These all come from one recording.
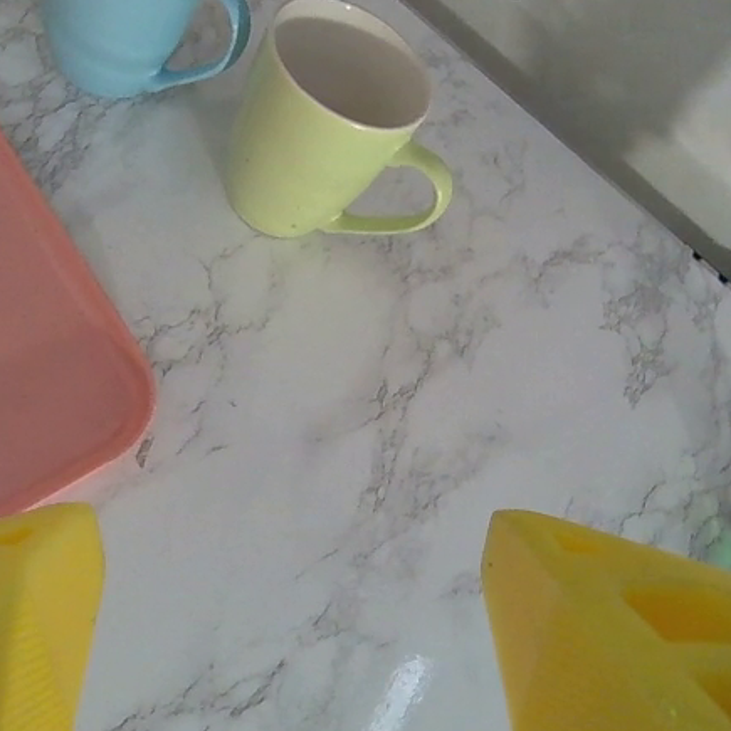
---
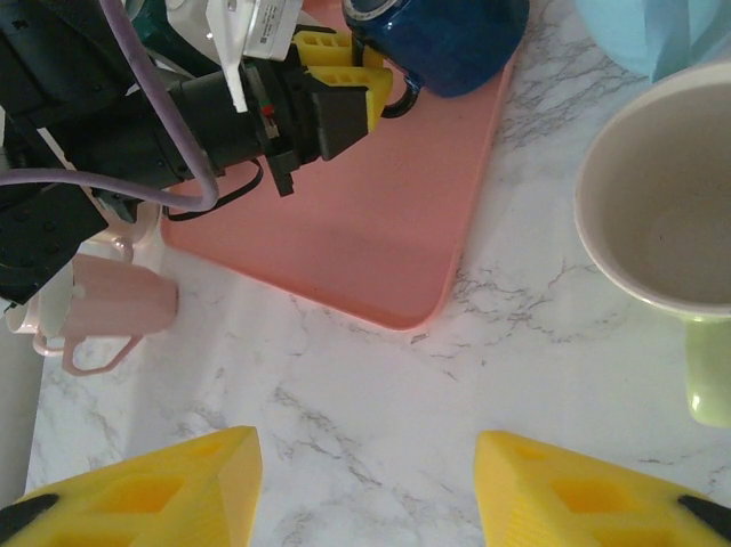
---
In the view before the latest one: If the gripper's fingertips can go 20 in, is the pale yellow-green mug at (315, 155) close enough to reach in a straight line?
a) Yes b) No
a
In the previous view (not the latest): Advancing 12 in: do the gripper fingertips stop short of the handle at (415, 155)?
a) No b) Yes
a
